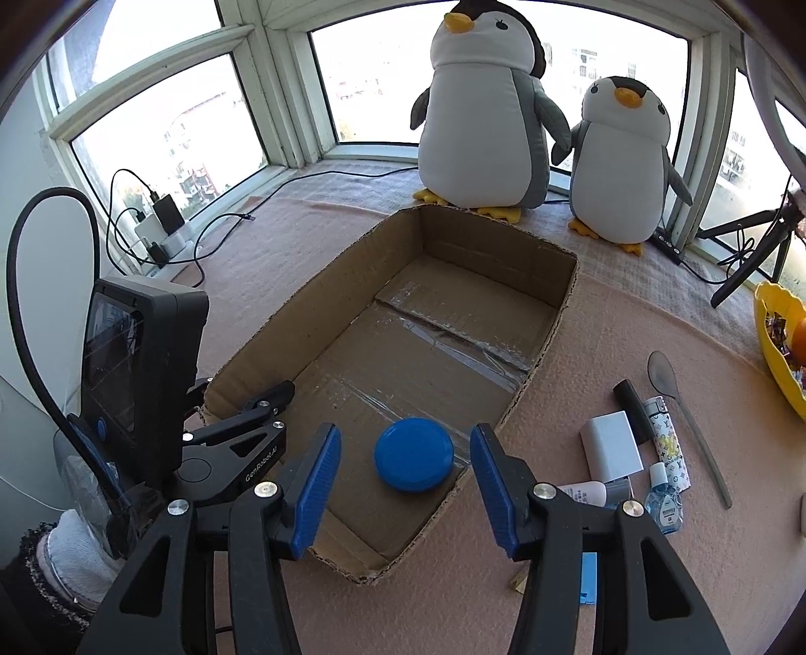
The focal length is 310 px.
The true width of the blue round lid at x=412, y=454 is 1.9 inches.
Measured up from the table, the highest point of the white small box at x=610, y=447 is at 0.9 inches.
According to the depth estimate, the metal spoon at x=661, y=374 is 7.8 inches from the camera.
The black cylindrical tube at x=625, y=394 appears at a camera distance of 7.6 inches.
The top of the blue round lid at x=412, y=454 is 1.0 inches above the table.
